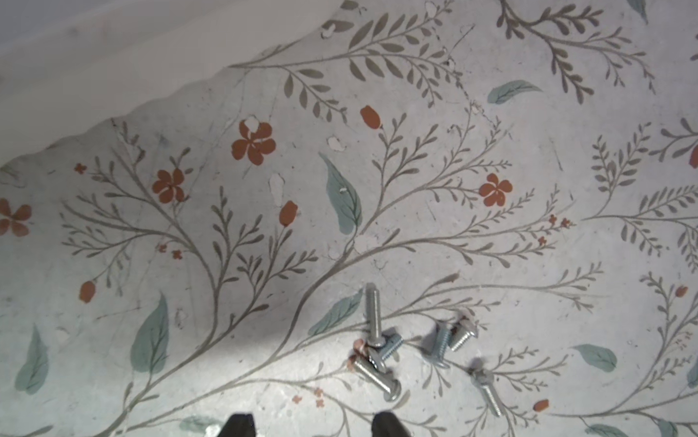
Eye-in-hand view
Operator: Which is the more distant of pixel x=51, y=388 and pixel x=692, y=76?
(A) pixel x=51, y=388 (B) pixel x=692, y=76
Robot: (B) pixel x=692, y=76
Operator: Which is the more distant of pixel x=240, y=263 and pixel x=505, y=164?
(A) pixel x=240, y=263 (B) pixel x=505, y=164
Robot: (B) pixel x=505, y=164
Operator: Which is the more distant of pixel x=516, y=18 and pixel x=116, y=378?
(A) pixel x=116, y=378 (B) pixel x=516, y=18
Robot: (B) pixel x=516, y=18
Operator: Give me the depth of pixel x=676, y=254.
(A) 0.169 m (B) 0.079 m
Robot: (A) 0.169 m
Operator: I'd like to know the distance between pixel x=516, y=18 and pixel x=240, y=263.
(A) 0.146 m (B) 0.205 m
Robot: (A) 0.146 m
